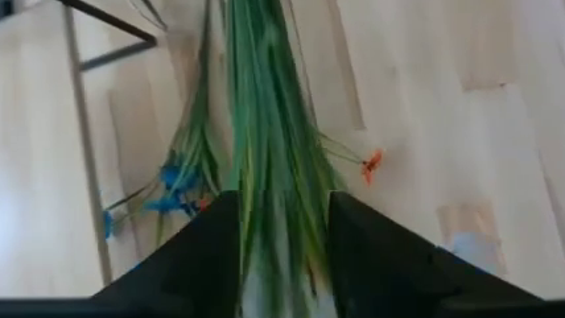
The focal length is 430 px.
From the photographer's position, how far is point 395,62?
0.401m

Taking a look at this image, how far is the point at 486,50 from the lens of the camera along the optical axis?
1.254 ft

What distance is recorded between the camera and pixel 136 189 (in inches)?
18.56

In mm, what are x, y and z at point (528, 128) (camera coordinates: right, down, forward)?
(206, -26, 374)

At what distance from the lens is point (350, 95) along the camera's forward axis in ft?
1.350

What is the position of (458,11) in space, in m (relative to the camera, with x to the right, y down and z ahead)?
(0.156, -0.132, 0.387)

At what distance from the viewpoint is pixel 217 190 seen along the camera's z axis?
0.426 meters

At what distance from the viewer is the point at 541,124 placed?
37.2 centimetres

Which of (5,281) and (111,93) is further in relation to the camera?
(111,93)

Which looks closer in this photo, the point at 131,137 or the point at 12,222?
the point at 12,222

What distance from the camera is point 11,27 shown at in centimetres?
33.8

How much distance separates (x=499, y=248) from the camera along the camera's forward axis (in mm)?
380

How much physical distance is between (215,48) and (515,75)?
283mm

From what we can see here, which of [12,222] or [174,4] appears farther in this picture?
[174,4]

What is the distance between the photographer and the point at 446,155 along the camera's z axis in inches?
15.39

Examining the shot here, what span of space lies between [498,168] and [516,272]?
0.288ft

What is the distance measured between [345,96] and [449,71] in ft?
0.307

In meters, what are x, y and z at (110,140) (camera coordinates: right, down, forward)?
(-0.201, -0.021, 0.481)

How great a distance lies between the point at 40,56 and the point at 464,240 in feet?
1.283

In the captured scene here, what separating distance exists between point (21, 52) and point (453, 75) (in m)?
0.373

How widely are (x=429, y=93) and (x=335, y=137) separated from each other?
0.304 ft
